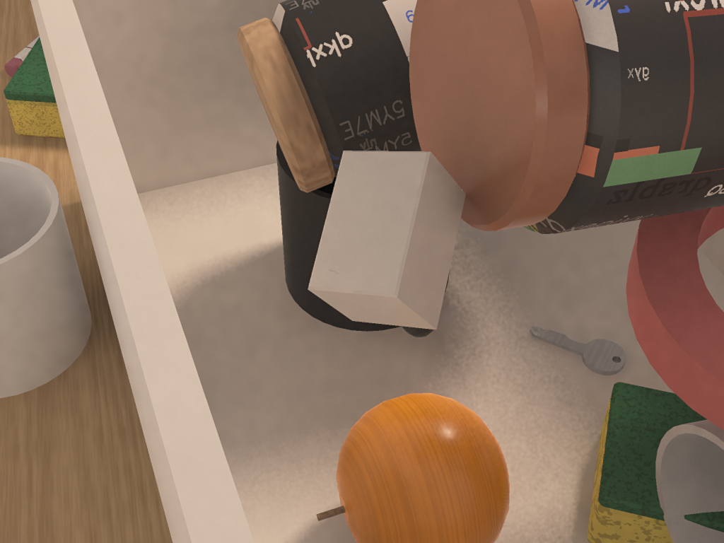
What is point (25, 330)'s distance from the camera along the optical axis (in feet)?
1.376

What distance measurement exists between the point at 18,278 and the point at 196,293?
100mm

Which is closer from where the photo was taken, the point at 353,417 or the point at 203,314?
the point at 353,417

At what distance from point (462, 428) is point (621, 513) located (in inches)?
2.86

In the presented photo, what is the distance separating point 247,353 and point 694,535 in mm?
207

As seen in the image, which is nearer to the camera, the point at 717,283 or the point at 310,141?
the point at 310,141

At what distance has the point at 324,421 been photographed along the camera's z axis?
42.6cm

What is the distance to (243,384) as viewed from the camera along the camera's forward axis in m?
0.441

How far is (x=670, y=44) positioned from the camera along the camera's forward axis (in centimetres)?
23.6

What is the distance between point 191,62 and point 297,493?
0.227 m

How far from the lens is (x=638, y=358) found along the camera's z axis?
0.452 m

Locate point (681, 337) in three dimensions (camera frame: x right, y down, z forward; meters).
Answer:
(0.098, 0.020, 0.302)

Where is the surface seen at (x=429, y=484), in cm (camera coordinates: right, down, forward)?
(2.3, 7.2, 33.1)

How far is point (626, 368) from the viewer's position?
1.469ft

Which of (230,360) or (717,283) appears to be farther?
(717,283)

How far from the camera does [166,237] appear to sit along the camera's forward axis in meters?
0.512

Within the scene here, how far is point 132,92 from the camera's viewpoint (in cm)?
49.6

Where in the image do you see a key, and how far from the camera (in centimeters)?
[590, 352], 45.1 centimeters
